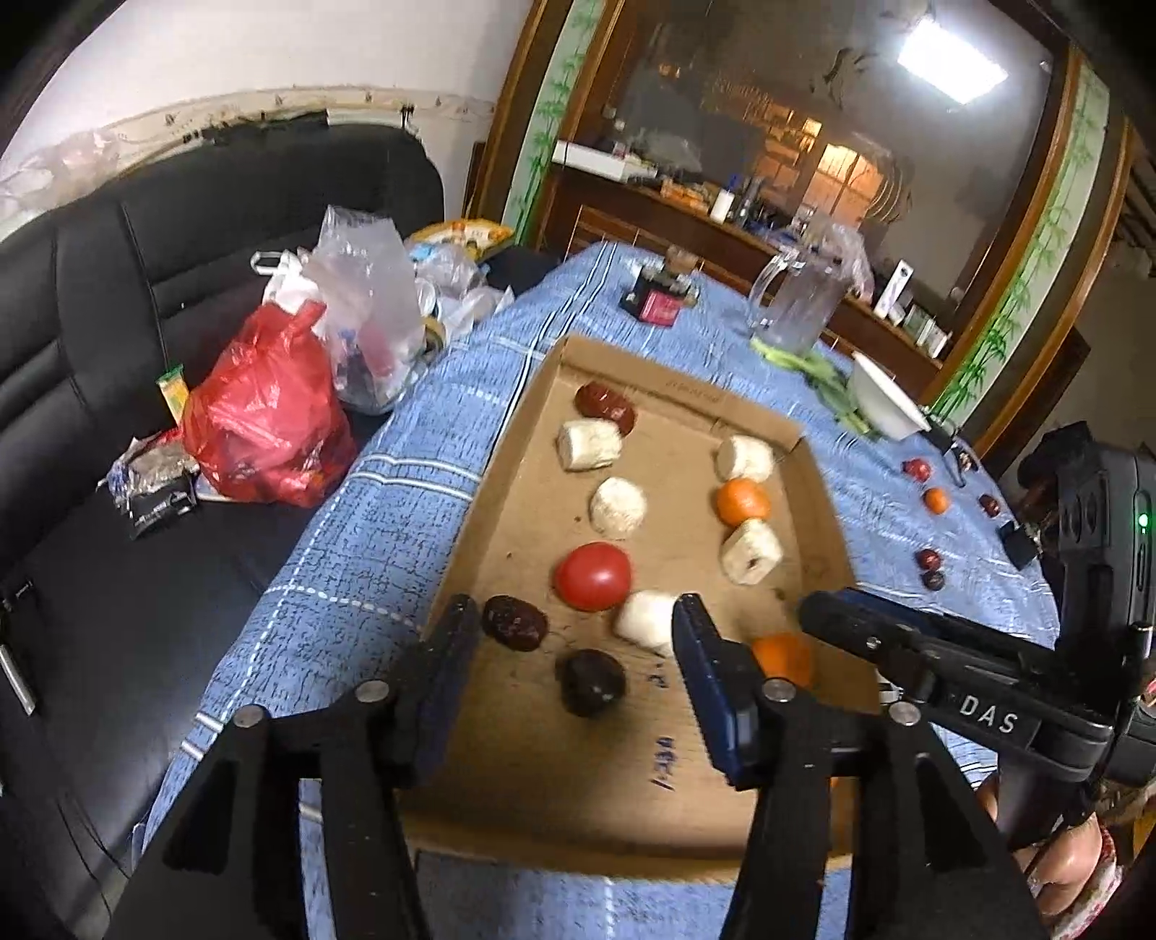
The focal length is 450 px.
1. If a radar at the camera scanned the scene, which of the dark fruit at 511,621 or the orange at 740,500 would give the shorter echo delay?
the dark fruit
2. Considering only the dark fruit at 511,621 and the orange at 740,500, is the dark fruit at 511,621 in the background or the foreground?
the foreground
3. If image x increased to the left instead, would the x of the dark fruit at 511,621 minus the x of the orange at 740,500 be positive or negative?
positive
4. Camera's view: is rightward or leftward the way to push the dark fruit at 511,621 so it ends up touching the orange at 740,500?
rightward
